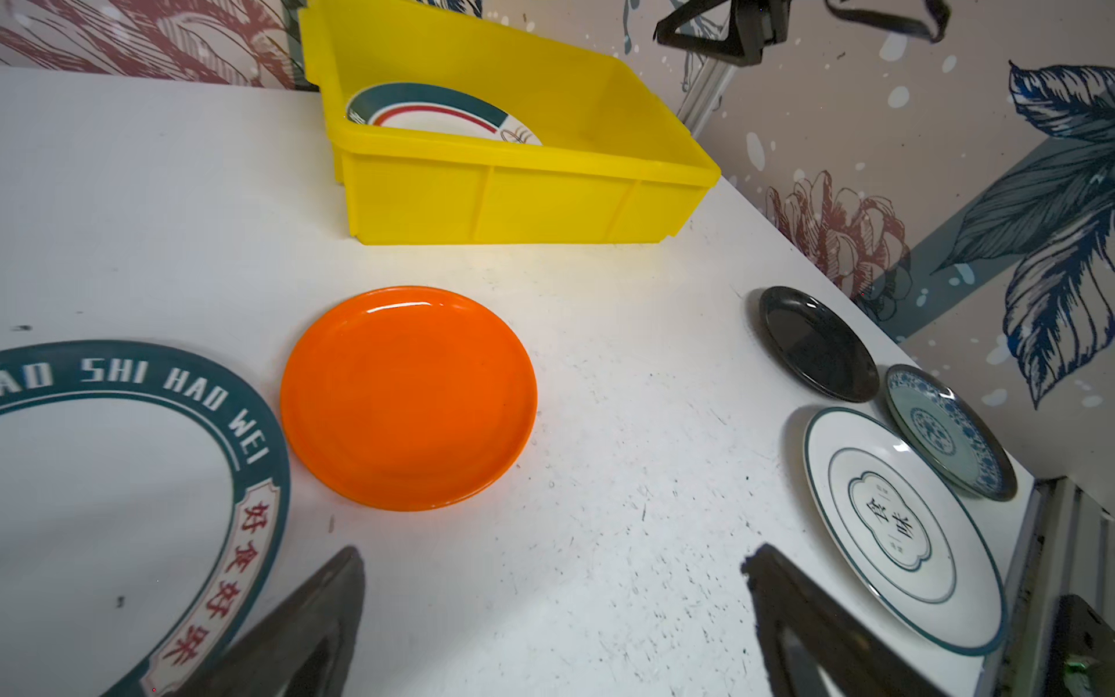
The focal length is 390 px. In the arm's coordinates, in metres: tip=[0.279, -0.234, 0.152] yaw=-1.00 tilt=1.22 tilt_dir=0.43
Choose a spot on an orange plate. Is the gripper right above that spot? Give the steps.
Orange plate: pixel (408, 400)
Going straight down, the gripper lands at: (459, 638)
Offset right in the picture ≈ -0.052 m
Offset up in the picture ≈ 0.115 m
Picture right, in the arm's axes = (cos(yaw), sin(yaw)) = (cos(-1.00), sin(-1.00)) = (0.540, -0.841)
Picture up, in the arm's axes = (-sin(yaw), cos(yaw)) = (0.841, 0.540)
Move = offset right × picture right + offset up × picture up = -0.052 × (0.540, -0.841) + 0.115 × (0.841, 0.540) = (0.069, 0.106) m
New position = tip + move = (0.279, -0.234) + (0.069, 0.106) = (0.348, -0.128) m
Length of the move = √(0.069² + 0.106²) = 0.126 m
Lined up (within 0.02 m)? 0.126 ≥ 0.02, so no
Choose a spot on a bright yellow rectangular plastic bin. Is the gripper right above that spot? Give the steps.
Bright yellow rectangular plastic bin: pixel (617, 180)
Going straight down, the gripper lands at: (459, 638)
Offset right in the picture ≈ 0.081 m
Offset up in the picture ≈ 0.315 m
Picture right, in the arm's axes = (cos(yaw), sin(yaw)) = (cos(-1.00), sin(-1.00)) = (0.540, -0.841)
Picture up, in the arm's axes = (-sin(yaw), cos(yaw)) = (0.841, 0.540)
Move = offset right × picture right + offset up × picture up = 0.081 × (0.540, -0.841) + 0.315 × (0.841, 0.540) = (0.309, 0.102) m
New position = tip + move = (0.279, -0.234) + (0.309, 0.102) = (0.588, -0.132) m
Length of the move = √(0.309² + 0.102²) = 0.325 m
Lined up (within 0.02 m)? 0.325 ≥ 0.02, so no
